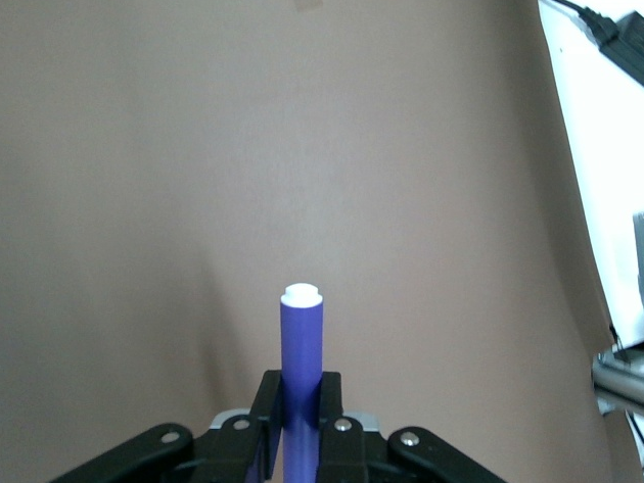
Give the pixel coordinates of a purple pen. (x=301, y=339)
